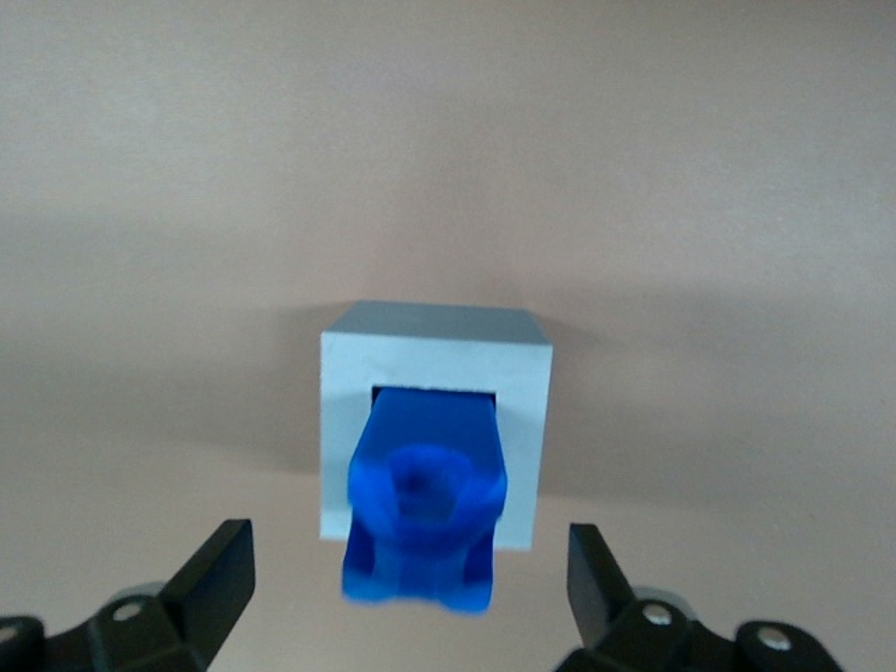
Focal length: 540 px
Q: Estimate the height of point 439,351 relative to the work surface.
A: about 8.0cm
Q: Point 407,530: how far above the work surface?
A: about 14.2cm
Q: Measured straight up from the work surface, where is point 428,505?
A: about 13.6cm
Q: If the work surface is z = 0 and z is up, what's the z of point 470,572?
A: about 13.9cm
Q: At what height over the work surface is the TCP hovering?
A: about 14.3cm
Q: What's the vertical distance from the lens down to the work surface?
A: about 28.3cm
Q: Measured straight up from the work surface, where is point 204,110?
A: about 0.0cm
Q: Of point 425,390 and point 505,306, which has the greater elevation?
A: point 425,390
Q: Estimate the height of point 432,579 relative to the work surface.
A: about 14.3cm
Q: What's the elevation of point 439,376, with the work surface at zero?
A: about 8.0cm
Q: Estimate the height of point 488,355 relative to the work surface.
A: about 8.0cm
